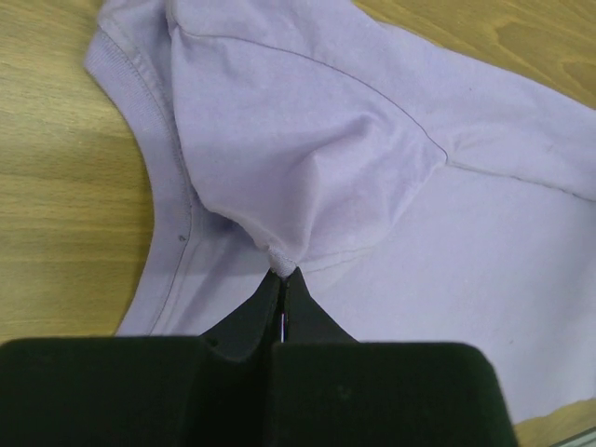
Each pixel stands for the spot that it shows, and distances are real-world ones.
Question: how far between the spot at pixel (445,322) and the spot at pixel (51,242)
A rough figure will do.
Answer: 32 centimetres.

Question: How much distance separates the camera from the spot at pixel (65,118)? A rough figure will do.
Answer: 18 centimetres.

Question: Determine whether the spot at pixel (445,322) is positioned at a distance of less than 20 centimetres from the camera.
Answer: No.

